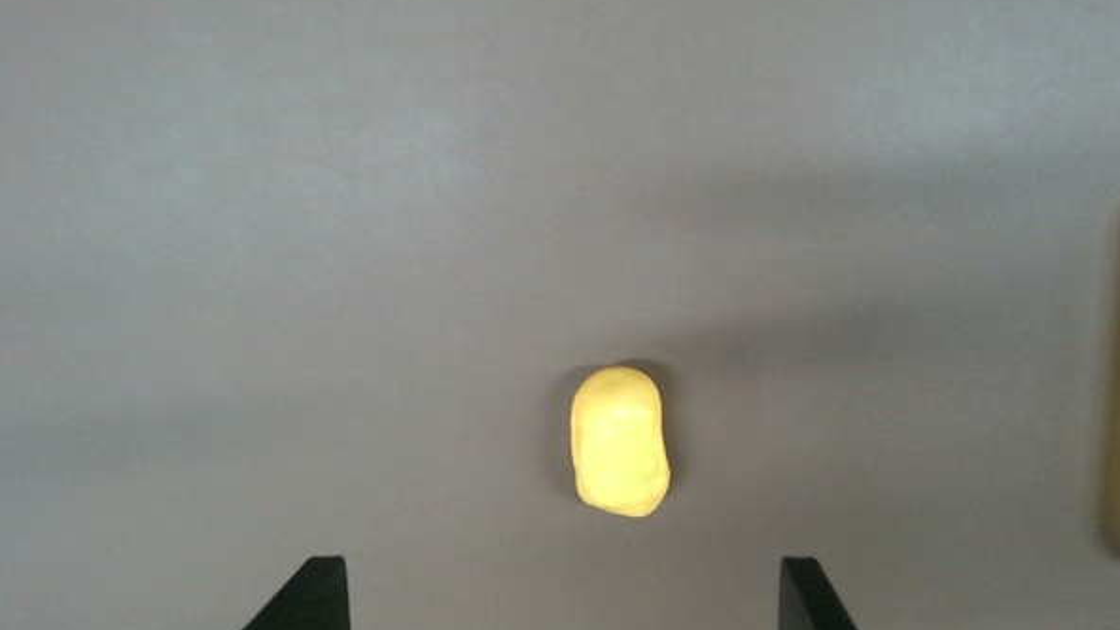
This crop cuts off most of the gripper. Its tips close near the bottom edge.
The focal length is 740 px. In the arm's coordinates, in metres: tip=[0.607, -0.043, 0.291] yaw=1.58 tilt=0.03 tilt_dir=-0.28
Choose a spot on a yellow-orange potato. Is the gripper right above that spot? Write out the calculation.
Yellow-orange potato: pixel (621, 439)
Spot straight below the gripper: (597, 383)
Error right in the image ≈ 0.013 m
Error up in the image ≈ -0.030 m
Image right, in the arm's axes = (cos(yaw), sin(yaw)) = (cos(1.58), sin(1.58)) = (-0.009, 1.000)
Image up, in the arm's axes = (-sin(yaw), cos(yaw)) = (-1.000, -0.009)
Move = error right × image right + error up × image up = 0.013 × (-0.009, 1.000) + (-0.030) × (-1.000, -0.009) = (0.030, 0.013) m
New position = tip + move = (0.607, -0.043) + (0.030, 0.013) = (0.637, -0.030) m
Distance to move = √(0.030² + 0.013²) = 0.033 m
Lined up (within 0.02 m)? 0.033 ≥ 0.02, so no
